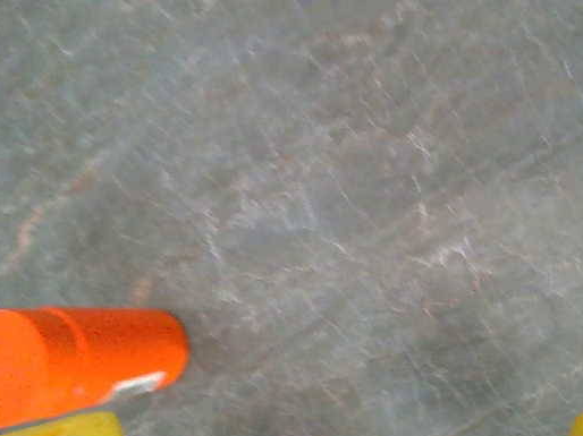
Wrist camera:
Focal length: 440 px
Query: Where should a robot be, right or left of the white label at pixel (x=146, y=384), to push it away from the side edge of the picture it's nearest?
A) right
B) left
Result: B
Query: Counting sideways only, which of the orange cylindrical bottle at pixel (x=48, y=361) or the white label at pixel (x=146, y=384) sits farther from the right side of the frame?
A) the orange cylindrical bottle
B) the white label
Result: A
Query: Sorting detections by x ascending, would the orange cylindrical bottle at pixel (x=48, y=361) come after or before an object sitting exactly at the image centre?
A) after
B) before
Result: B
